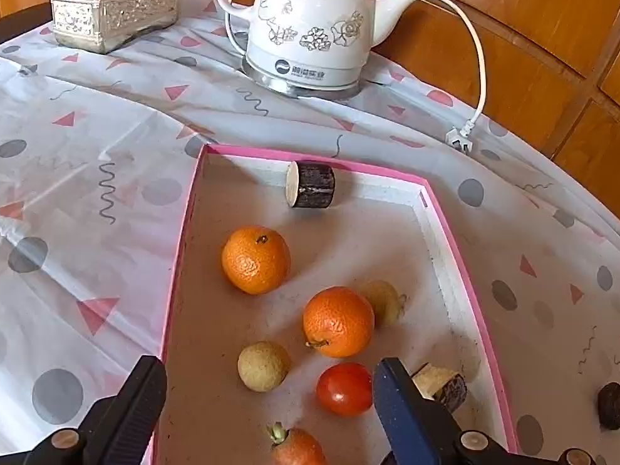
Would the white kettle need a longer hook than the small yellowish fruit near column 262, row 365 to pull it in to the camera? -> yes
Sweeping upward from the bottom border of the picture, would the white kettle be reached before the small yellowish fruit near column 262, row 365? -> no
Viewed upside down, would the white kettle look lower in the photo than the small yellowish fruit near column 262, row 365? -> yes
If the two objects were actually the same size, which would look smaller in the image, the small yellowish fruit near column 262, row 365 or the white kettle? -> the white kettle
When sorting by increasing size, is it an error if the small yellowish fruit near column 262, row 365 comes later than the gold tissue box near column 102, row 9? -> yes
